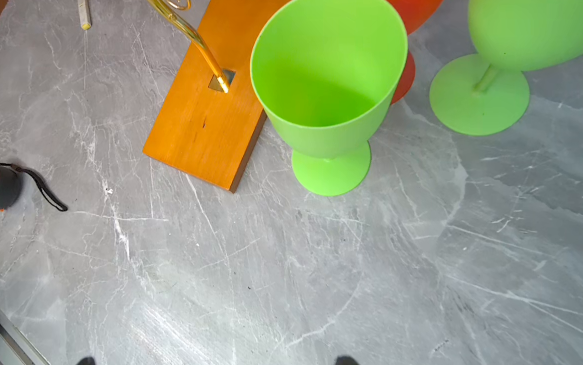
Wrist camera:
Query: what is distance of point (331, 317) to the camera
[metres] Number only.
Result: 0.318
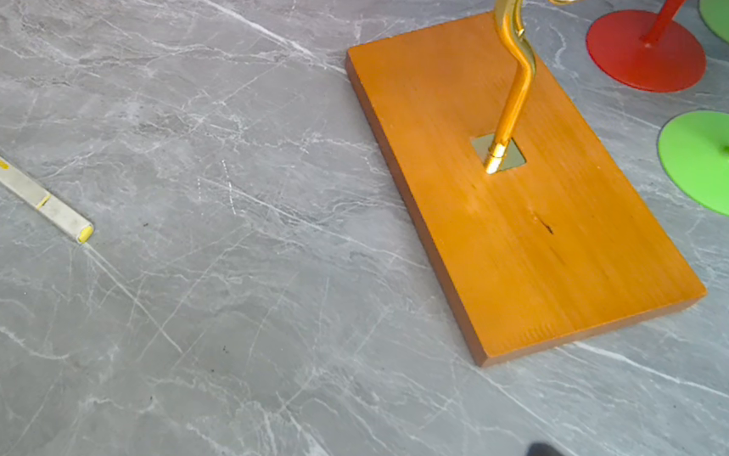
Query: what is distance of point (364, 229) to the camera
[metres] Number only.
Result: 0.364
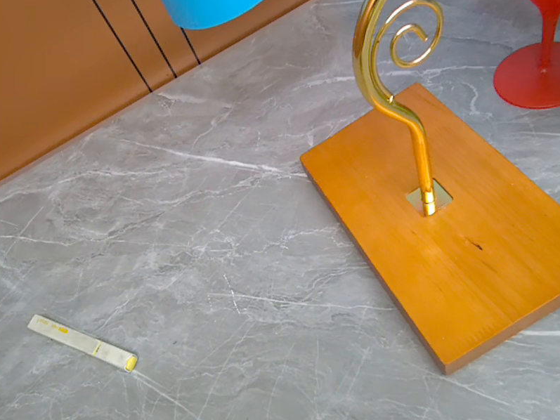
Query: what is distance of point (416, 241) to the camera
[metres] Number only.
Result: 0.332
